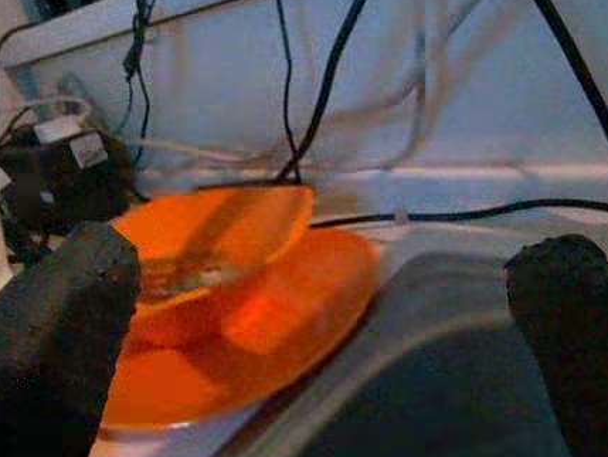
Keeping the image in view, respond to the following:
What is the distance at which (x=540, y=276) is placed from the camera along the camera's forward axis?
95 millimetres

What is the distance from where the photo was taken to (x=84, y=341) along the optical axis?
78mm

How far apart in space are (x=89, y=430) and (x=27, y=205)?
2.153 feet

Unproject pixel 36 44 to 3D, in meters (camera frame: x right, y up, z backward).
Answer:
(-0.345, 0.236, -0.707)

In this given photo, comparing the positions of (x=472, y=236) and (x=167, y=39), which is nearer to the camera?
(x=472, y=236)

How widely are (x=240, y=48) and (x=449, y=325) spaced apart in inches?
11.84

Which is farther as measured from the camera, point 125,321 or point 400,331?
point 400,331

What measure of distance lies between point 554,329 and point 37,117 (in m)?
0.77

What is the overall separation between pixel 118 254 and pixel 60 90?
28.73 inches

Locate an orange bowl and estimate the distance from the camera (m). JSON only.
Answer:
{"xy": [211, 254], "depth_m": 0.440}

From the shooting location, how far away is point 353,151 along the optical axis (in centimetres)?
48.0

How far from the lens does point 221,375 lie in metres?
0.33

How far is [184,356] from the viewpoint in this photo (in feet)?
1.17

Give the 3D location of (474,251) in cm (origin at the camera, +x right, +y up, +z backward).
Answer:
(11.6, -1.6, -39.1)

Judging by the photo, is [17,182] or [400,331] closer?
[400,331]

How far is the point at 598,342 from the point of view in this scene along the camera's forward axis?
0.08m

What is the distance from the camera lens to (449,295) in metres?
0.36

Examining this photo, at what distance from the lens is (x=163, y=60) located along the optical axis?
569 mm
